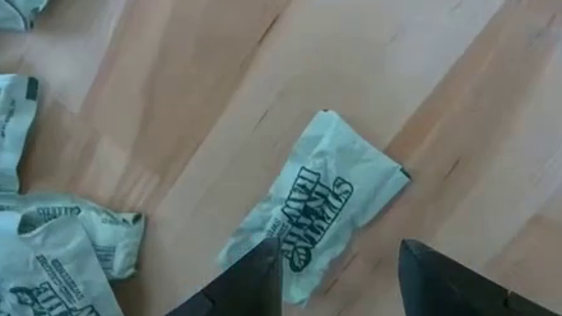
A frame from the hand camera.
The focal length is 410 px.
Measure the straight-line distance from the spot at pixel 372,152 to the spot at pixel 537,37. (Unit: cm) Roughly is fine. Format: JSON
Answer:
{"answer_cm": 5}
How much is the distance from the spot at pixel 107,184 to the spot at pixel 469,227 in cm? Roughly is fine. Format: JSON
Answer:
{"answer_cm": 11}
Camera-to-spot at pixel 469,227 range in cm? Roughly is fine. Format: JSON
Answer:
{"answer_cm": 12}
Report the depth value at the spot at pixel 537,37. (Unit: cm) Roughly is fine. Format: JSON
Answer:
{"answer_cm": 11}
Is the camera more than 20 cm away from the spot at pixel 439,247? Format: JSON
Answer:
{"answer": false}
